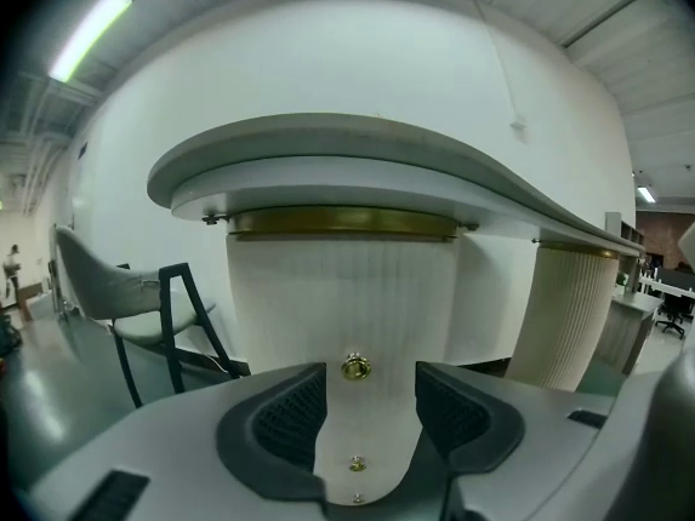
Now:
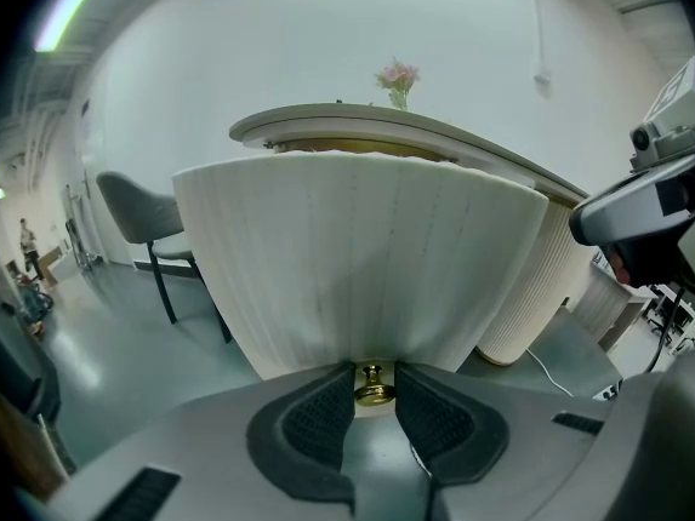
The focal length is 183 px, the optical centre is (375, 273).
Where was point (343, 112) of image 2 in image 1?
[308, 133]
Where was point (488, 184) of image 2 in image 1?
moved
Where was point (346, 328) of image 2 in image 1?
moved
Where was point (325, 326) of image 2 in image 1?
moved
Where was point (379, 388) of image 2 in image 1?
moved
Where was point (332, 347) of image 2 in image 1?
moved
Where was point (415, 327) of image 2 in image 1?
moved
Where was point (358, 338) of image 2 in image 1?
moved
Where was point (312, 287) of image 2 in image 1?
moved
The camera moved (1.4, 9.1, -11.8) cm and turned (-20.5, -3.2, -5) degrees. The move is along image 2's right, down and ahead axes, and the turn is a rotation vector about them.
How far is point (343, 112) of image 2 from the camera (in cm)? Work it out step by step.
Match in image 1: (308, 133)
Lens distortion: too large to triangulate
Depth ≈ 16.0 cm
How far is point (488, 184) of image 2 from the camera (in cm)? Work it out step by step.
Match in image 1: it moved, so can't triangulate
Depth ≈ 6.2 cm
